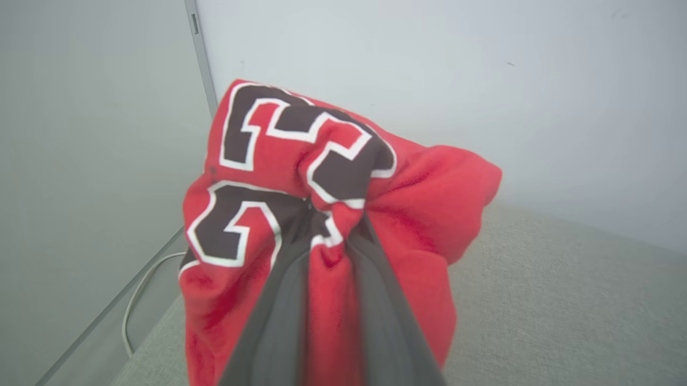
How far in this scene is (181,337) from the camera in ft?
0.76

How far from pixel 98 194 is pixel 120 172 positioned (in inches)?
1.98

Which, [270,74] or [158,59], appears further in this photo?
[270,74]

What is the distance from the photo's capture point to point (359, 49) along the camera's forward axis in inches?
19.36

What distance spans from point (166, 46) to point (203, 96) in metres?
0.13

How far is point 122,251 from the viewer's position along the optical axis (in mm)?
508

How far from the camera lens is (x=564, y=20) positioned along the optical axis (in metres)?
0.35

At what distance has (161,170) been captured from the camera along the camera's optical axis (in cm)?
54.3

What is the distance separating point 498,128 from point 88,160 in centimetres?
69.5

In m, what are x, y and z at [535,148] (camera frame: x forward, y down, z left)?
(0.464, -0.066, -0.351)

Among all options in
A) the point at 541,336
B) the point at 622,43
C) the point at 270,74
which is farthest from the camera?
the point at 270,74

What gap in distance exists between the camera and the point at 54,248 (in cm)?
38.7

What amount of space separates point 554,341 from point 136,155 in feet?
2.17

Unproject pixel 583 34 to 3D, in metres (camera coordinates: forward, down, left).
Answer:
(0.354, -0.216, -0.347)

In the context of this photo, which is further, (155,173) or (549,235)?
(155,173)

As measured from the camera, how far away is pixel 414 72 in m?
0.48

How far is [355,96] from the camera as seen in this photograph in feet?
1.80
